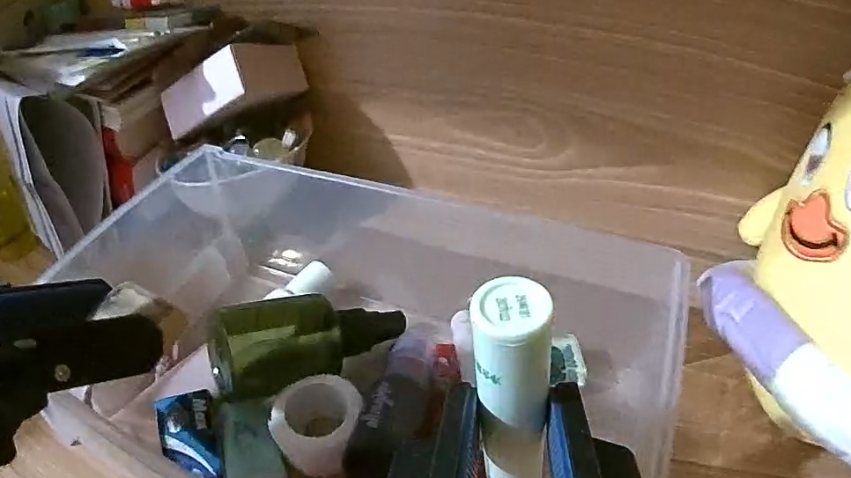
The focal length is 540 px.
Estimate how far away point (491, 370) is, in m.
0.104
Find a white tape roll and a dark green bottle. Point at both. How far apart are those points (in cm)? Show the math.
White tape roll: at (327, 400), depth ≈ 20.8 cm
Dark green bottle: at (268, 344), depth ≈ 20.6 cm
Offset in the image plane ≈ 3.3 cm
Depth offset = 20.8 - 20.6 = 0.2 cm
Total distance = sqrt(offset in the image plane^2 + depth offset^2) = sqrt(3.3^2 + 0.2^2) = 3.3 cm
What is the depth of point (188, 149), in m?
0.297
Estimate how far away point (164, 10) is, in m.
0.311
